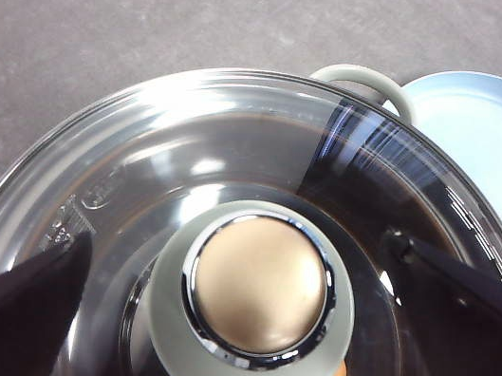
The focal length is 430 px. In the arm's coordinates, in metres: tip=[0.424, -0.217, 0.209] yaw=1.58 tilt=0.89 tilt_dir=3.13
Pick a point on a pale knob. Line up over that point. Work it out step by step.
Pale knob: at (260, 274)
Spot straight below the gripper: (238, 244)
Error right in the image ≈ 0.007 m
Error up in the image ≈ -0.009 m
Image right, in the arm's axes = (cos(yaw), sin(yaw)) = (cos(1.58), sin(1.58)) = (-0.009, 1.000)
Image up, in the arm's axes = (-sin(yaw), cos(yaw)) = (-1.000, -0.009)
Move = error right × image right + error up × image up = 0.007 × (-0.009, 1.000) + (-0.009) × (-1.000, -0.009) = (0.009, 0.007) m
Target = tip + move = (0.424, -0.217) + (0.009, 0.007) = (0.433, -0.210) m
Length of the move = √(0.009² + 0.007²) = 0.011 m
Lined up before moving (within 0.02 m)? 0.011 < 0.02, so yes
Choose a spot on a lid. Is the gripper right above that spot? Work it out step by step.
Lid: at (179, 145)
Spot straight below the gripper: (238, 244)
Error right in the image ≈ -0.029 m
Error up in the image ≈ 0.078 m
Image right, in the arm's axes = (cos(yaw), sin(yaw)) = (cos(1.58), sin(1.58)) = (-0.009, 1.000)
Image up, in the arm's axes = (-sin(yaw), cos(yaw)) = (-1.000, -0.009)
Move = error right × image right + error up × image up = -0.029 × (-0.009, 1.000) + 0.078 × (-1.000, -0.009) = (-0.078, -0.030) m
Target = tip + move = (0.424, -0.217) + (-0.078, -0.030) = (0.346, -0.247) m
Length of the move = √((-0.078)² + (-0.030)²) = 0.084 m
Lined up (within 0.02 m)? 0.084 ≥ 0.02, so no
